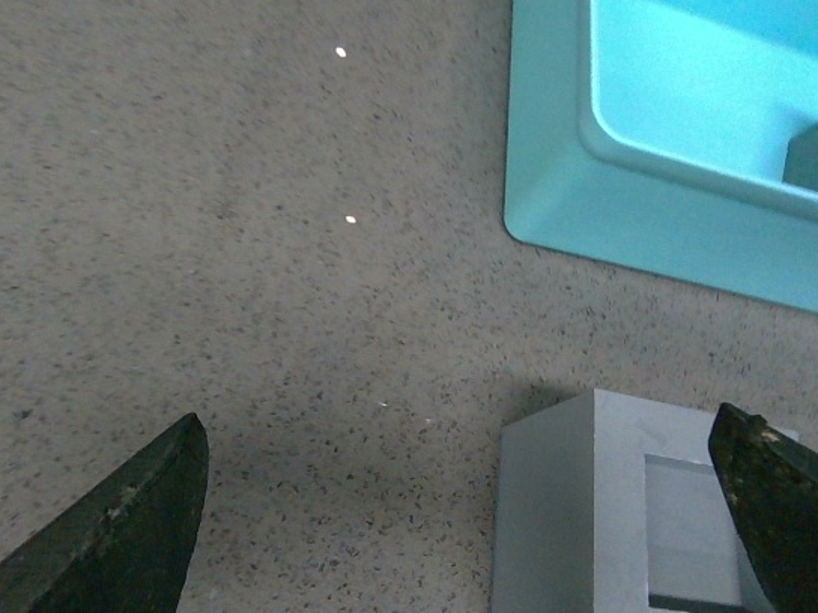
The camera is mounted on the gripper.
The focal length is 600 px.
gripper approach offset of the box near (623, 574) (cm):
4.5
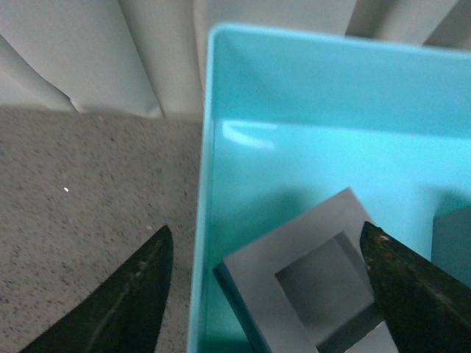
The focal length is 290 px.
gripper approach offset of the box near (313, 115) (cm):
19.2
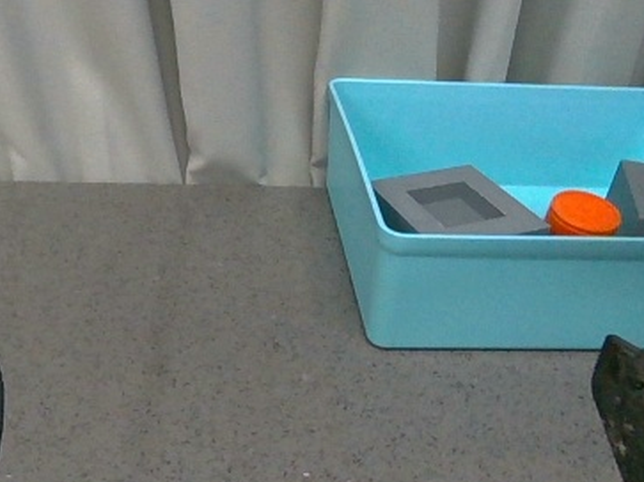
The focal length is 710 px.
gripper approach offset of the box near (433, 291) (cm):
28.9
